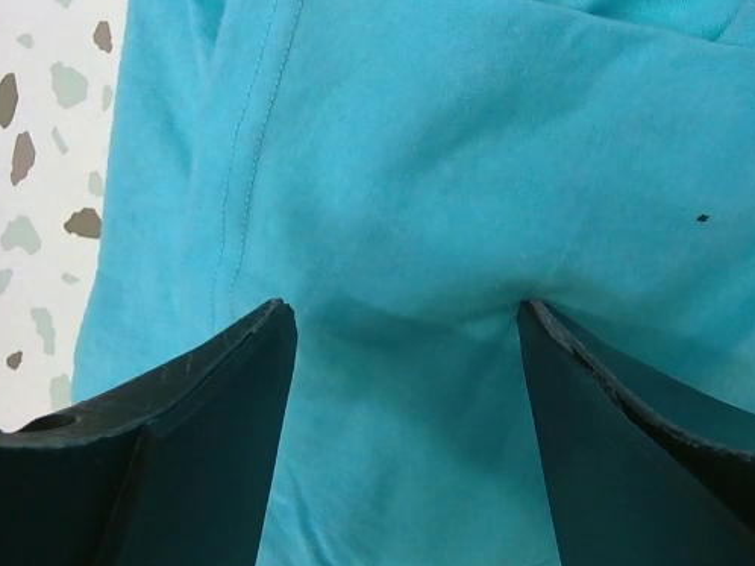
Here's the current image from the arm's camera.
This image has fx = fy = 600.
Give the lateral move that would center the gripper on the turquoise t-shirt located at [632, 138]. In inches, please. 2.0 to the right
The turquoise t-shirt — depth? In inches, please. Leave out the unit. 5.1
